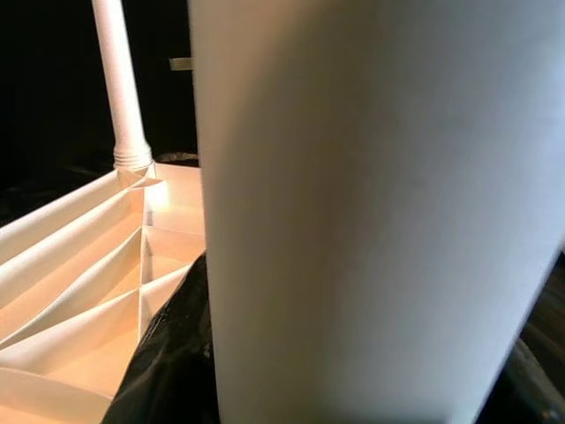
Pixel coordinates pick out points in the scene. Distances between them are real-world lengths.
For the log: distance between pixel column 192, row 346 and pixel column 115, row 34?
33.4 centimetres
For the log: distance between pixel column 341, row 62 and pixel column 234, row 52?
1.4 centimetres
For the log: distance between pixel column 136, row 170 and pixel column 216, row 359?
28.3 centimetres
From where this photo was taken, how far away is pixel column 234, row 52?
4.6 centimetres
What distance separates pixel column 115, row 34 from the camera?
31.0 centimetres
